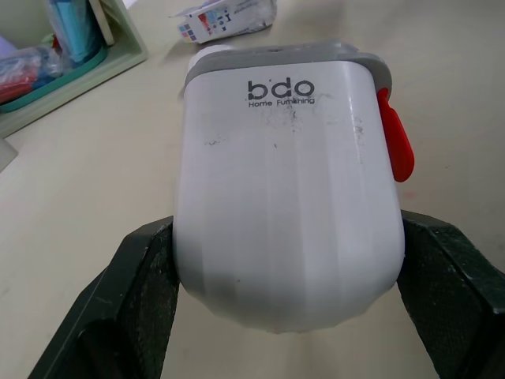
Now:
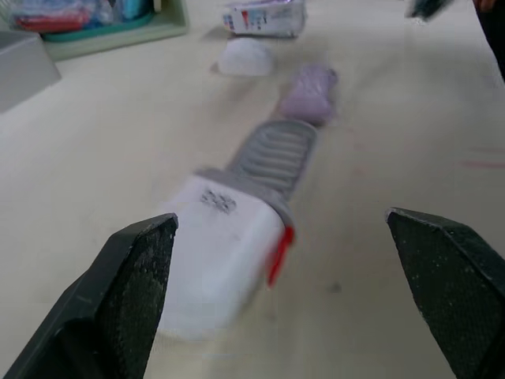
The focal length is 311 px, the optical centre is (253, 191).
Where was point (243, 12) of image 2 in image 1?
[200, 16]
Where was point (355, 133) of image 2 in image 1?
hidden
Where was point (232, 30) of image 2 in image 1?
[194, 40]
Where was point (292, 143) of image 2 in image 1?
hidden
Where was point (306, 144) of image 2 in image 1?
hidden
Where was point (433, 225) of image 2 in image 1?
on the gripper
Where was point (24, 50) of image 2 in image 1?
out of view
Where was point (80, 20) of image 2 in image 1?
[26, 80]
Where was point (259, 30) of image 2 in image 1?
[224, 31]
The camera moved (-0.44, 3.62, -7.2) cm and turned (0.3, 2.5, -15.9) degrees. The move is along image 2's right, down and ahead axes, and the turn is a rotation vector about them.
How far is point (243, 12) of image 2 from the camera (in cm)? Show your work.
In image 1: (200, 16)
Lens distortion: small
Corrected for the turn = (200, 16) rotated by (-0.3, -2.5, 15.9) degrees = (236, 8)
Disparity in x = 236 - 243 = -7 px, too small to triangulate
Depth by eye ~ 42.5 cm
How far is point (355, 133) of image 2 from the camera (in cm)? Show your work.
In image 1: hidden, so can't triangulate
Depth by eye ~ 24.8 cm
